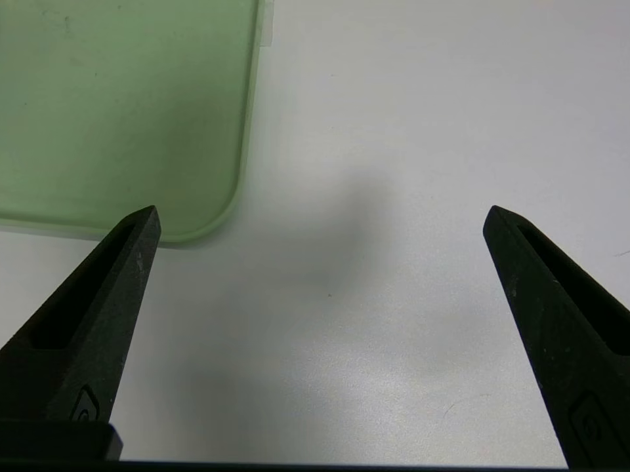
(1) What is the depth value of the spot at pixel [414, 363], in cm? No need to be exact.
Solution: 21 centimetres.
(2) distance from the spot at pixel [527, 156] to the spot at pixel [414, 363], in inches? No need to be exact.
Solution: 5 inches.
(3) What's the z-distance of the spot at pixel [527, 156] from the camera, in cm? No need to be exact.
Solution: 23 centimetres.
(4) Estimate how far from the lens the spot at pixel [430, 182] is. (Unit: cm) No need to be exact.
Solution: 22 centimetres.
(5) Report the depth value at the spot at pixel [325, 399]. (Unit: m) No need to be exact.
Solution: 0.21 metres.
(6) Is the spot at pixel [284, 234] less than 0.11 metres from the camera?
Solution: No.
